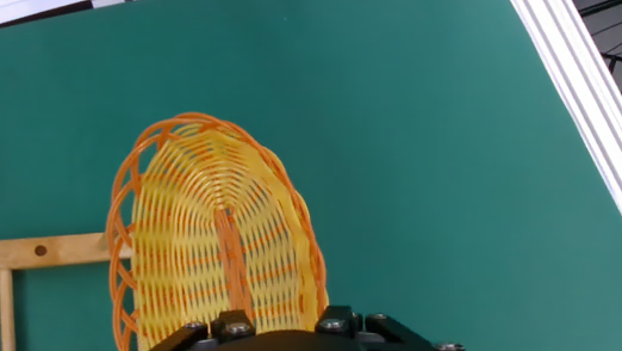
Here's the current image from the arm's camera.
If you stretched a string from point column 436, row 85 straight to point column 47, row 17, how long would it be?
The distance is about 42.5 cm.
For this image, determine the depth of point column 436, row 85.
It's 65.0 cm away.
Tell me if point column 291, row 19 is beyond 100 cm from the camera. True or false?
False
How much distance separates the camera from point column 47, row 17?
Roughly 47.1 cm.
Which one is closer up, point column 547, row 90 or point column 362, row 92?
Point column 362, row 92, by the look of it.
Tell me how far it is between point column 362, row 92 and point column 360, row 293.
Looks like 21.8 cm.
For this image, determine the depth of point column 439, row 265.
The depth is 58.4 cm.
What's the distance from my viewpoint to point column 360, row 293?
53.5 cm from the camera.
